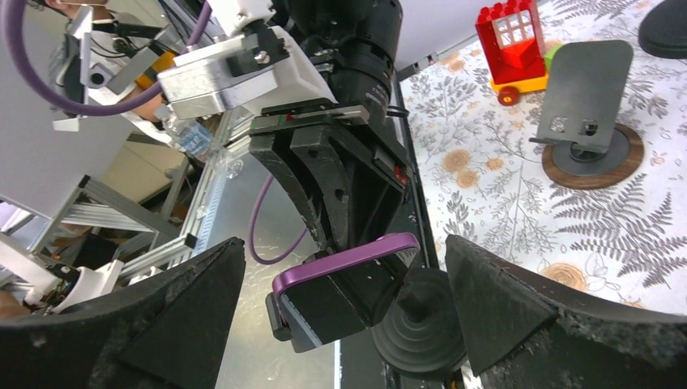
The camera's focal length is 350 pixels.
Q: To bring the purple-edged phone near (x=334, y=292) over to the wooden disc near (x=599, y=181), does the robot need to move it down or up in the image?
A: up
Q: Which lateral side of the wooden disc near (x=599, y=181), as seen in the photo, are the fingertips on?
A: left
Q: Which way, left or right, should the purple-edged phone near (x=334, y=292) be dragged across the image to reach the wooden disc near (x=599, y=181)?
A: right
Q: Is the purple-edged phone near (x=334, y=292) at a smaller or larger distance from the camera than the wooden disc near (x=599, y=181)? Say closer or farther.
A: closer
